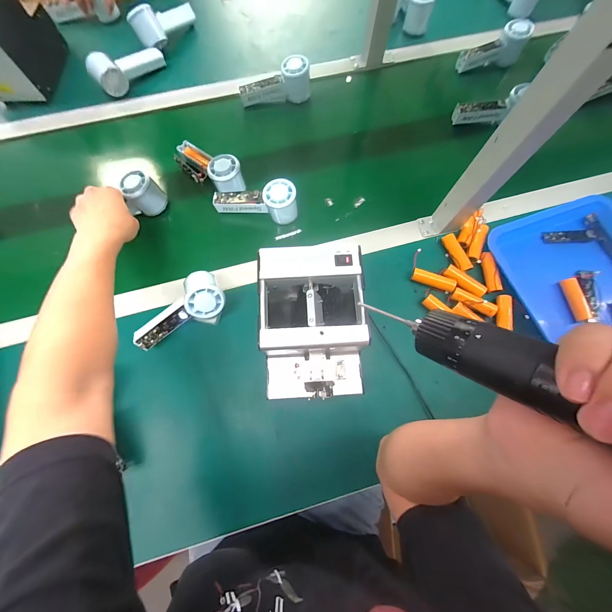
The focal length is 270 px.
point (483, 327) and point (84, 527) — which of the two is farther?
point (84, 527)

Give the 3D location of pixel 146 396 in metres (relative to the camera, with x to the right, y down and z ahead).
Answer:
(-0.245, 0.139, 0.417)

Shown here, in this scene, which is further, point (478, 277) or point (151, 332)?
point (478, 277)

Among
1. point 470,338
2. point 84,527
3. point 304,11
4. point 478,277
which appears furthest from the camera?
point 304,11

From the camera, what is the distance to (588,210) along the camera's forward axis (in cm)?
50.7

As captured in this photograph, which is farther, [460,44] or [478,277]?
[460,44]

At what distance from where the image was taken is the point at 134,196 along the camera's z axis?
461mm

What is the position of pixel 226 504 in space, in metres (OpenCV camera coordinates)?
(-0.120, 0.299, 0.408)

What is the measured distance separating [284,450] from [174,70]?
851 millimetres

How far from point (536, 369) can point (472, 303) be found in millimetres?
356

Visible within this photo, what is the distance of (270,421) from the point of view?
443 millimetres

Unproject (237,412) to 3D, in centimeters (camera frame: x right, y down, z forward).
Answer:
(-11.2, 17.4, 44.4)

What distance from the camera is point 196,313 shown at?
1.349 feet

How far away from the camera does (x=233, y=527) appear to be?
400 millimetres

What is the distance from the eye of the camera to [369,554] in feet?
1.143

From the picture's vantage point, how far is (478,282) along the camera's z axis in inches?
17.94

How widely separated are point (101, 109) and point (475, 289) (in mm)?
843

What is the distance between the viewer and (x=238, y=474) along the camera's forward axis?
1.388 feet

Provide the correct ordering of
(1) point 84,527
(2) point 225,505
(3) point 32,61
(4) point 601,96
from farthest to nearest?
1. (4) point 601,96
2. (3) point 32,61
3. (2) point 225,505
4. (1) point 84,527

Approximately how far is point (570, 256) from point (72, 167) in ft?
4.329

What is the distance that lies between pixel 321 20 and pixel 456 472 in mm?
970

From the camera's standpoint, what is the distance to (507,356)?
14.0 cm

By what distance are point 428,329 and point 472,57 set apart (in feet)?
2.581
